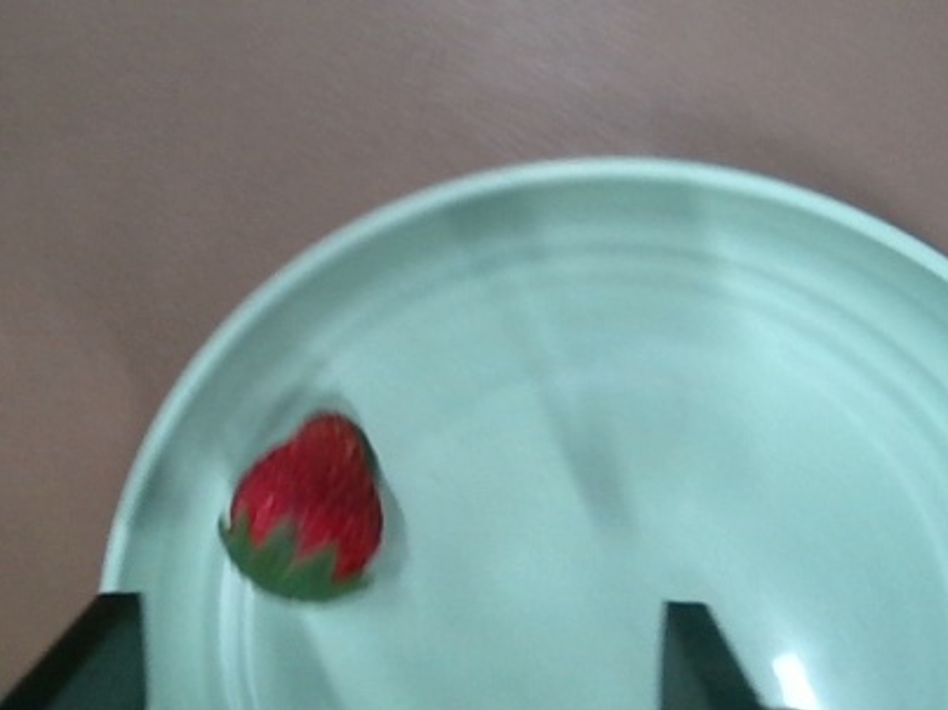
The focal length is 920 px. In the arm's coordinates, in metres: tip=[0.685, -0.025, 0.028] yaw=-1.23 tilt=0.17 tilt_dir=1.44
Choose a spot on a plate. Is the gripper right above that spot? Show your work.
Plate: at (760, 443)
Going straight down, the gripper lands at: (431, 608)
Offset right in the image ≈ 0.066 m
Offset up in the image ≈ 0.035 m
Image right, in the arm's axes = (cos(yaw), sin(yaw)) = (cos(-1.23), sin(-1.23)) = (0.334, -0.942)
Image up, in the arm's axes = (-sin(yaw), cos(yaw)) = (0.942, 0.334)
Move = offset right × image right + offset up × image up = 0.066 × (0.334, -0.942) + 0.035 × (0.942, 0.334) = (0.055, -0.050) m
Target = tip + move = (0.685, -0.025) + (0.055, -0.050) = (0.740, -0.075) m
Length of the move = √(0.055² + (-0.050)²) = 0.074 m
Lined up (within 0.02 m)? 0.074 ≥ 0.02, so no
